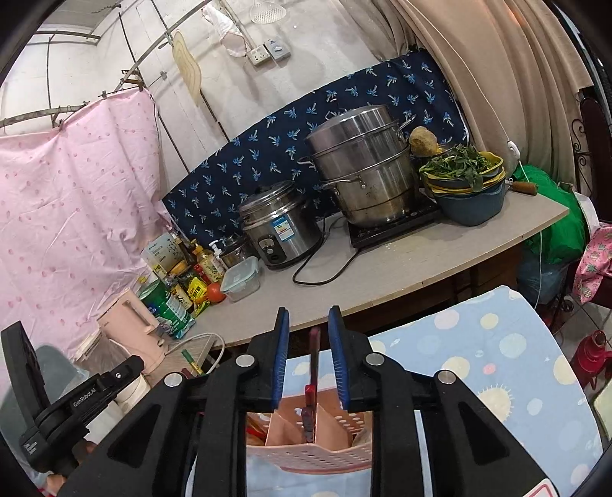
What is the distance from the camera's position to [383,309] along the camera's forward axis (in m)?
0.568

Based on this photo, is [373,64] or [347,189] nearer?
[347,189]

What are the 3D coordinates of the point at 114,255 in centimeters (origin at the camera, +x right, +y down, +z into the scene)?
(-78.9, -0.4, 72.6)

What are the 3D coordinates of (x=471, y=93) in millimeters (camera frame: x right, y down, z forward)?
(604, -601, 554)

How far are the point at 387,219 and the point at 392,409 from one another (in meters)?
0.627

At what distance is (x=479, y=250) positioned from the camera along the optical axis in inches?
16.49

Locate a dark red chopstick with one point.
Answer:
[314, 367]

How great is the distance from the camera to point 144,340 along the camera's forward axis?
0.571 m

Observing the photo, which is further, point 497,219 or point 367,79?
point 367,79

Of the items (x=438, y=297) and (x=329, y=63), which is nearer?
(x=438, y=297)

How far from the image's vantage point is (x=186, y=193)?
1.026m

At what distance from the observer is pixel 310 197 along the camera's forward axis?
3.310 feet

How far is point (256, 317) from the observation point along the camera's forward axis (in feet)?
2.090

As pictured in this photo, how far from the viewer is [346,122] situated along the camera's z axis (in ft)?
1.674

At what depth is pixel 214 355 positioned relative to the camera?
23.28 inches

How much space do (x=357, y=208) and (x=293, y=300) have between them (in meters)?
0.302

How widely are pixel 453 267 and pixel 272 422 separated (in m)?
0.436

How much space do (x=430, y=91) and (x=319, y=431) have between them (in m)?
1.031
